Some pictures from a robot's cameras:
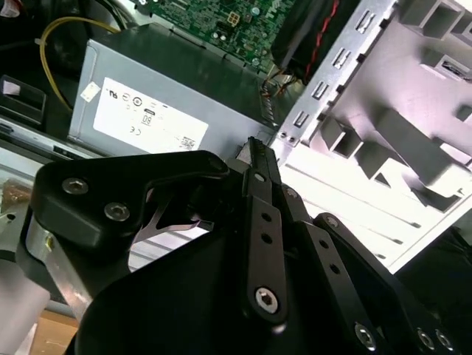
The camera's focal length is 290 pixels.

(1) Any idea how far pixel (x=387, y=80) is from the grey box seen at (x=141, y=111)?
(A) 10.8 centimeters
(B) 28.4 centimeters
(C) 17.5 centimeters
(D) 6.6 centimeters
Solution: (B) 28.4 centimeters
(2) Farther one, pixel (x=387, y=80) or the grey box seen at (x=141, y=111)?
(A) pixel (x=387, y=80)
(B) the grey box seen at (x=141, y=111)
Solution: (A) pixel (x=387, y=80)
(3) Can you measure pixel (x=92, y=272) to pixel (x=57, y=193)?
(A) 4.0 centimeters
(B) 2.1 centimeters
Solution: (B) 2.1 centimeters
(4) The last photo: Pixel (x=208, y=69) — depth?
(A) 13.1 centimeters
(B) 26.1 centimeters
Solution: (B) 26.1 centimeters
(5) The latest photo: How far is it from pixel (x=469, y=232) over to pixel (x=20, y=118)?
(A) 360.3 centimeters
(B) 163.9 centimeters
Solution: (B) 163.9 centimeters
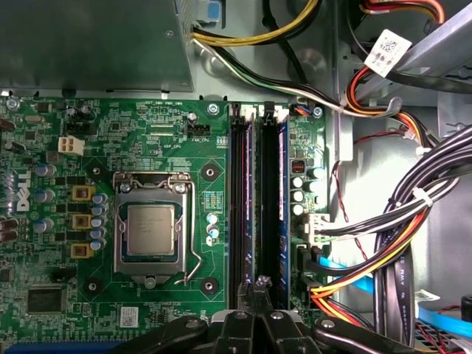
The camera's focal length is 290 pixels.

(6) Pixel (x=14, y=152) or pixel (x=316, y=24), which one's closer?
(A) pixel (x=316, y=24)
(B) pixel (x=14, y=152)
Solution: (B) pixel (x=14, y=152)
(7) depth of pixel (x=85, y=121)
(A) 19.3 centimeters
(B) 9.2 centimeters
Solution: (A) 19.3 centimeters
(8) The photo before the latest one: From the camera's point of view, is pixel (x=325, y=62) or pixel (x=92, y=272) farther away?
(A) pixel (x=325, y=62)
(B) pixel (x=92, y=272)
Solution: (A) pixel (x=325, y=62)
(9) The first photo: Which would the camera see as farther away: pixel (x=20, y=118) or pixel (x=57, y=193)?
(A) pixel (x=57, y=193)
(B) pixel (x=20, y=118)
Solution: (B) pixel (x=20, y=118)
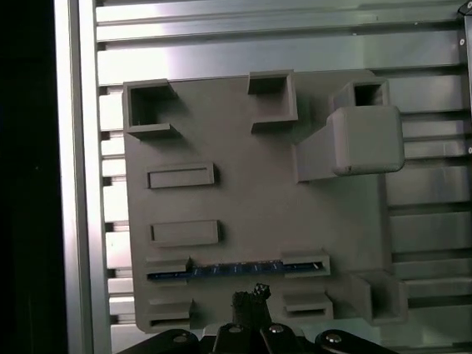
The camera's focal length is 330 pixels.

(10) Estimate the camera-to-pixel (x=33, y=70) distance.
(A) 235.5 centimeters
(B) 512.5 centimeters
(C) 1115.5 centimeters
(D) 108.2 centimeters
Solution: (D) 108.2 centimeters
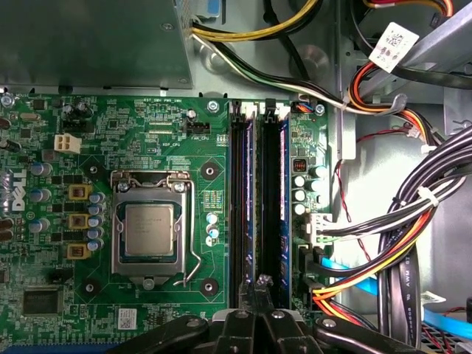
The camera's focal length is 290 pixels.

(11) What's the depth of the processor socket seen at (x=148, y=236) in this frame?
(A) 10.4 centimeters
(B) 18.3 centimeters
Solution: (B) 18.3 centimeters
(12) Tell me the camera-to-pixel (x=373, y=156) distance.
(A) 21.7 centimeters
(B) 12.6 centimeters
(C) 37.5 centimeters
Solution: (A) 21.7 centimeters
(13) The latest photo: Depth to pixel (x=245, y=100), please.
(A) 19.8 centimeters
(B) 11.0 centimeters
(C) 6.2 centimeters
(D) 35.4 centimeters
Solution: (A) 19.8 centimeters
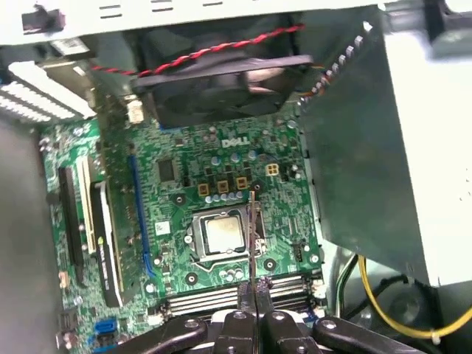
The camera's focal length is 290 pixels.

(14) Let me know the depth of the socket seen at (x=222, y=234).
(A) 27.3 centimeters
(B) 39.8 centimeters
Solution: (A) 27.3 centimeters
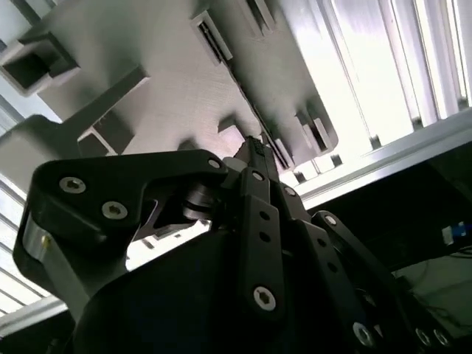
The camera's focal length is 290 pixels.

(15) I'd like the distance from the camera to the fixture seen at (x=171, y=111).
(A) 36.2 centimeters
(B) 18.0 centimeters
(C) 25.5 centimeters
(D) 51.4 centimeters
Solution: (C) 25.5 centimeters
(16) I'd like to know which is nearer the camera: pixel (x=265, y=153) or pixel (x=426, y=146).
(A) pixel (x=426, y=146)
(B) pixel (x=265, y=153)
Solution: (B) pixel (x=265, y=153)
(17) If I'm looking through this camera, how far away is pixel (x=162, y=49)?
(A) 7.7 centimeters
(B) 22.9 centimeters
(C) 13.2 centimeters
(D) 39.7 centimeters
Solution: (B) 22.9 centimeters
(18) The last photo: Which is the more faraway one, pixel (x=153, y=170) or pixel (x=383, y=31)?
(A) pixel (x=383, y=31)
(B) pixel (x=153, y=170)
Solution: (A) pixel (x=383, y=31)
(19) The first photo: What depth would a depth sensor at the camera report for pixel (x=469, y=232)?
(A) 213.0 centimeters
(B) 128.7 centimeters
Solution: (B) 128.7 centimeters
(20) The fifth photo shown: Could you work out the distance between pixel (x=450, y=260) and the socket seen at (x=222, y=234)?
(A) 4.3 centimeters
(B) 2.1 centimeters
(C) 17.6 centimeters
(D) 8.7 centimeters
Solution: (C) 17.6 centimeters
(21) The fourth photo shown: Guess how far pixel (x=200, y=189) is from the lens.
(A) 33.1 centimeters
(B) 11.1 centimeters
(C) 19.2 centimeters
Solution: (C) 19.2 centimeters
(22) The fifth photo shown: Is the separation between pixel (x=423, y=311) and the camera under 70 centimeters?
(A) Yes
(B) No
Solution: (A) Yes
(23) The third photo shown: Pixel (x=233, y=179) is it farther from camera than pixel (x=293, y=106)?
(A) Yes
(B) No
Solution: (A) Yes
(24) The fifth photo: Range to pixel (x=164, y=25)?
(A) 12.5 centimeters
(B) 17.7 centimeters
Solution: (A) 12.5 centimeters
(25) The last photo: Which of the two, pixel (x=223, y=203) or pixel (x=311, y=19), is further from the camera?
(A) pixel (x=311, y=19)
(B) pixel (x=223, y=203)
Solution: (A) pixel (x=311, y=19)
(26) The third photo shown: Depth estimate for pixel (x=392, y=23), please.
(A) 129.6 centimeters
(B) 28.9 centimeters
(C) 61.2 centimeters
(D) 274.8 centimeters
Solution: (B) 28.9 centimeters
